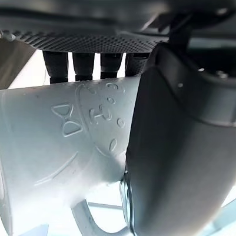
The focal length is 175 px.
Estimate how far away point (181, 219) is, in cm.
6.7
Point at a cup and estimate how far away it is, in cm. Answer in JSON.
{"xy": [47, 165], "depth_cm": 7.9}
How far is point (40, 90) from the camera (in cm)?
9.4
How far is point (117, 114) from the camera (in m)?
0.099
